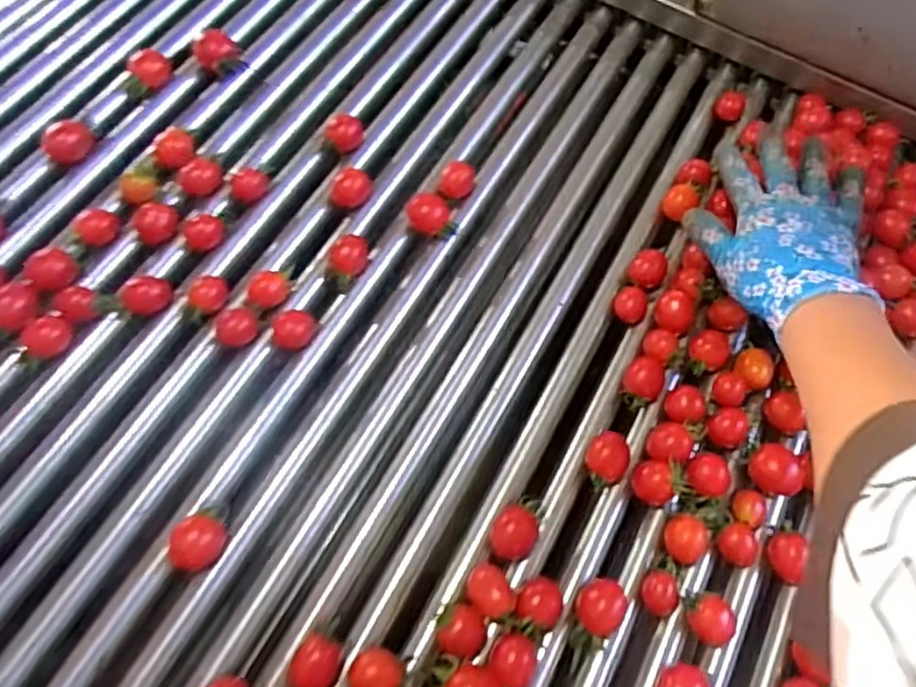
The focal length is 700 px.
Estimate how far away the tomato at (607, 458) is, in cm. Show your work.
Opposite edges: (607, 430), (607, 486)
Real span: about 3.6 cm
Span in the image = 486 - 430 = 56 px
Distance = focal length * real span / span in the image = 700 * 3.6 / 56 = 45.0 cm
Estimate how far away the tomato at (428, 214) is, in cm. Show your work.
Opposite edges: (405, 214), (451, 214)
Real span: about 3.4 cm
Span in the image = 451 - 405 = 46 px
Distance = focal length * real span / span in the image = 700 * 3.4 / 46 = 51.7 cm
